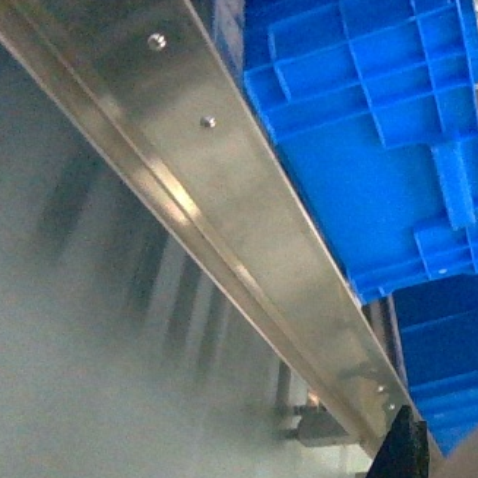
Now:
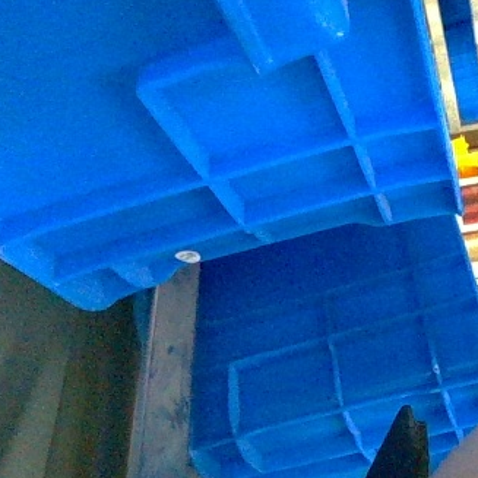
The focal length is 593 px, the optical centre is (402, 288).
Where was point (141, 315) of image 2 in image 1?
out of view
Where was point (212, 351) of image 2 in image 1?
[259, 21]
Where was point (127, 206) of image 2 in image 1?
out of view
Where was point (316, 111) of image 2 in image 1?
out of view
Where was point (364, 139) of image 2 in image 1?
out of view
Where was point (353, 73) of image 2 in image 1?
out of view
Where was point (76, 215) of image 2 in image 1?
out of view
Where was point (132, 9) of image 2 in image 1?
out of view
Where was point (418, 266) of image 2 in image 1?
out of view
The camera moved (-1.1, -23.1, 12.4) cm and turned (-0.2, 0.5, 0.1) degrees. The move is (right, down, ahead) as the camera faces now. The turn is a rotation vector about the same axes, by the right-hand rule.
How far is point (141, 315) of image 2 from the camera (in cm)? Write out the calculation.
Match in image 1: out of view, so can't triangulate
Estimated depth ≈ 25.8 cm
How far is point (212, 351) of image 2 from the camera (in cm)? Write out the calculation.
Match in image 1: (259, 21)
Lens distortion: small
Without the rotation = (259, 21) rotated by (0.2, -0.5, -0.1) degrees = (253, 18)
Parallax in y = 18 − 351 = -333 px
Pixels from centre = 18 − 288 = -270 px
Depth = (focal length × move down − pixels from centre × move ahead) ÷ parallax = (593 × (-23.1) − (-270) × 12.4) ÷ (-333) = (-13698.3 − (-3348)) ÷ (-333) = -10350.3 ÷ (-333) = 31.1 cm
